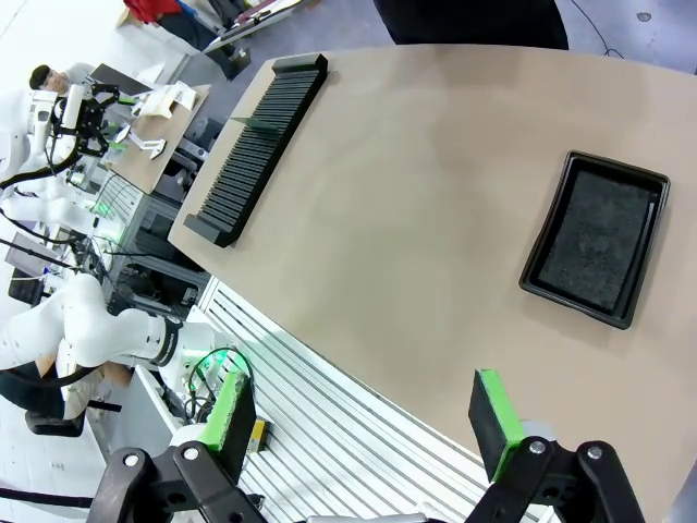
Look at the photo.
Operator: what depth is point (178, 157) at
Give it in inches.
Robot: 77.6 inches from the camera.
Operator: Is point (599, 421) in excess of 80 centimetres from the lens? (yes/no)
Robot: no
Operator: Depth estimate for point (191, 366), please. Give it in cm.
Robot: Maybe 91.2 centimetres.
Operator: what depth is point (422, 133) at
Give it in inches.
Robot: Roughly 24.0 inches from the viewpoint.
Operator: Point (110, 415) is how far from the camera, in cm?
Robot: About 299.4 centimetres.
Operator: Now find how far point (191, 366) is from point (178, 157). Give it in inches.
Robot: It's about 58.0 inches.
